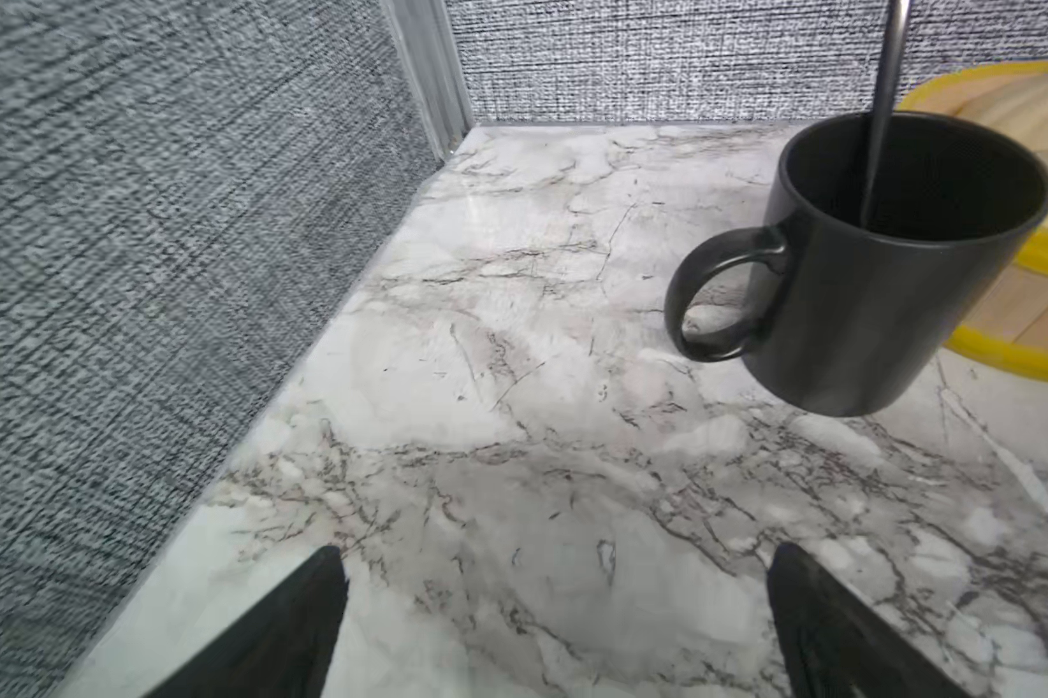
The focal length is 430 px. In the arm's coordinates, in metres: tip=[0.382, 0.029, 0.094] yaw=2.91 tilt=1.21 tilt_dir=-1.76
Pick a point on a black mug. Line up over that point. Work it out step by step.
Black mug: pixel (858, 298)
Where the gripper would land: (577, 634)
Offset right in the picture ≈ 0.108 m
Offset up in the picture ≈ 0.079 m
Picture right, in the arm's axes = (cos(yaw), sin(yaw)) = (cos(2.91), sin(2.91)) = (-0.973, 0.230)
Picture up, in the arm's axes = (-sin(yaw), cos(yaw)) = (-0.230, -0.973)
Move = offset right * picture right + offset up * picture up = 0.108 * (-0.973, 0.230) + 0.079 * (-0.230, -0.973) = (-0.123, -0.052) m
Target = tip + move = (0.382, 0.029) + (-0.123, -0.052) = (0.259, -0.023) m
Length of the move = sqrt((-0.123)^2 + (-0.052)^2) = 0.134 m
Lined up before moving (within 0.02 m)? 0.134 >= 0.02, so no
